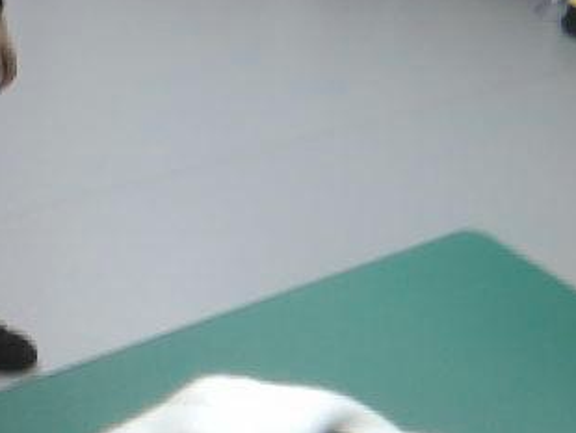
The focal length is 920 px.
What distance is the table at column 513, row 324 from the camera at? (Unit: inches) 38.1 inches
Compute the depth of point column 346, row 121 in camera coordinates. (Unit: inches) 124.5 inches
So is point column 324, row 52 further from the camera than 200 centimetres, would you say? yep
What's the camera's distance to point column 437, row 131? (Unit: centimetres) 312.1 centimetres
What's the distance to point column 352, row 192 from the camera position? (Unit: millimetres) 2731 millimetres
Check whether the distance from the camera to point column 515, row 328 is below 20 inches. nope
